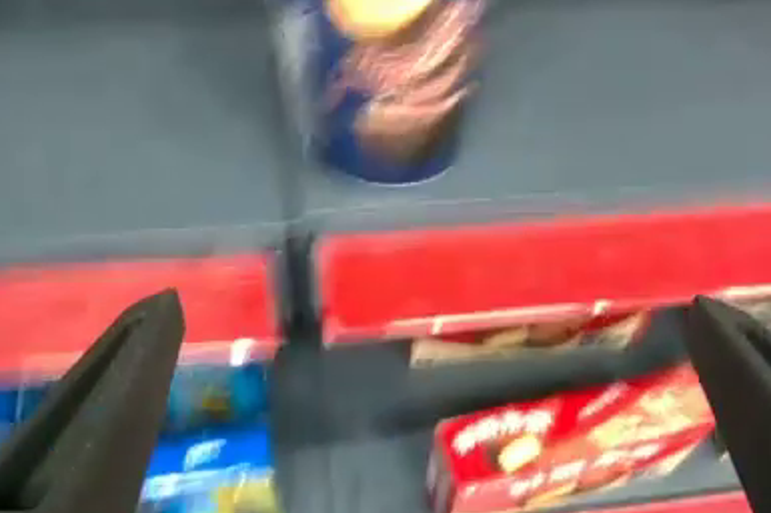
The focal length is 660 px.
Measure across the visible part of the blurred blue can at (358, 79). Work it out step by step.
Physical span ≈ 6.5 cm
Edge pixels: (283, 79), (469, 79)
Apparent span = 469 - 283 = 186 px
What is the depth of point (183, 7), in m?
0.318
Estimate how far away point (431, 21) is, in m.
0.198
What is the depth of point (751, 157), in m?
0.263
